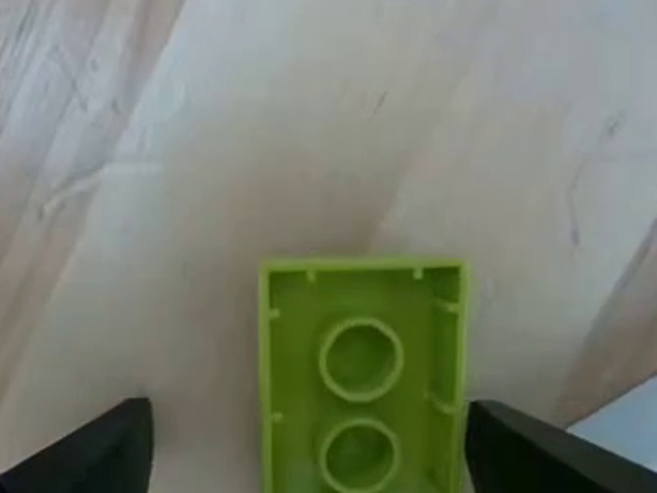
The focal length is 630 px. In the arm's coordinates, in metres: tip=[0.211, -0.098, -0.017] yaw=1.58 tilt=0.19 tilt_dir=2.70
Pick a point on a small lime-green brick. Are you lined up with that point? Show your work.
Small lime-green brick: at (359, 449)
Going straight down, the gripper lands at: (319, 432)
Error right in the image ~ 0.004 m
Error up in the image ~ 0.002 m
Image right, in the arm's axes = (cos(yaw), sin(yaw)) = (cos(1.58), sin(1.58)) = (-0.009, 1.000)
Image up, in the arm's axes = (-sin(yaw), cos(yaw)) = (-1.000, -0.009)
Move = error right * image right + error up * image up = 0.004 * (-0.009, 1.000) + 0.002 * (-1.000, -0.009) = (-0.002, 0.004) m
Target = tip + move = (0.211, -0.098) + (-0.002, 0.004) = (0.209, -0.094) m
Distance to move = sqrt((-0.002)**2 + 0.004**2) = 0.004 m
Lined up (within 0.02 m)? 0.004 < 0.02, so yes
